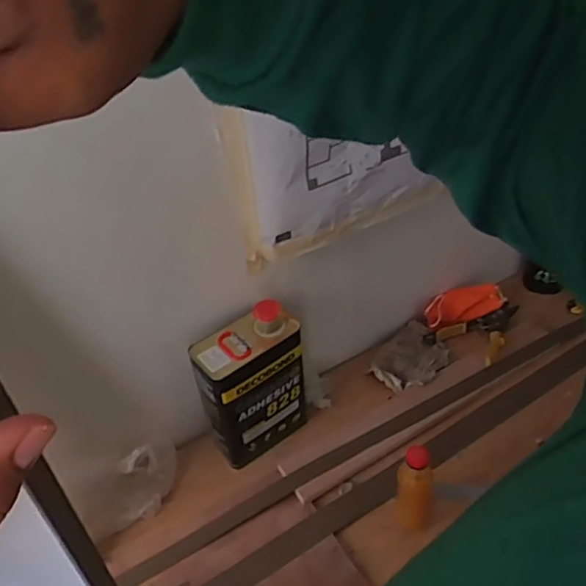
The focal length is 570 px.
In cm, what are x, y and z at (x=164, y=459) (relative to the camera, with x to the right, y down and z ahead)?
(-21.3, 27.6, 94.4)

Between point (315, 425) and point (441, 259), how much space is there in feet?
1.274

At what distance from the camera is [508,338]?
1.112 meters

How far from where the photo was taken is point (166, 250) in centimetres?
82.4

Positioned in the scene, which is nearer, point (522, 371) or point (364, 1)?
point (364, 1)

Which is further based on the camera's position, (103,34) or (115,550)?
(115,550)

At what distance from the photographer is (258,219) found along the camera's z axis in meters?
0.810

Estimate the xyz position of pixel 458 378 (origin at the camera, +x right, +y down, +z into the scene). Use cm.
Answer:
(30.8, 15.9, 105.9)

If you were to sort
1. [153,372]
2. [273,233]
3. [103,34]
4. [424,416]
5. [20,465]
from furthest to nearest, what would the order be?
1. [424,416]
2. [153,372]
3. [273,233]
4. [20,465]
5. [103,34]

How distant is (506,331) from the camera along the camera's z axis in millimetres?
1136

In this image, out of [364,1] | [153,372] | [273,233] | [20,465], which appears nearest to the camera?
[20,465]

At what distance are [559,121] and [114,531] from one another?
33.94 inches

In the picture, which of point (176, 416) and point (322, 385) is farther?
point (322, 385)

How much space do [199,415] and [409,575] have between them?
0.648 metres

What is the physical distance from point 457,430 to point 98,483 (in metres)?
0.613

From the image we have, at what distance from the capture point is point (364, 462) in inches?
37.88

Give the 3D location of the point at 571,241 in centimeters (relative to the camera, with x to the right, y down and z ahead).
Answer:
(15.5, -2.9, 31.7)

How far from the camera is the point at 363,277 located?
3.394 feet

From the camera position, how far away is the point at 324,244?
0.889 metres

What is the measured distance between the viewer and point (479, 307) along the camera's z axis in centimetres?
117.4

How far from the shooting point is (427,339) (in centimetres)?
114.1

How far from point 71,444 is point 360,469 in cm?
46.7

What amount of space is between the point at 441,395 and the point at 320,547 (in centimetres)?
35.5
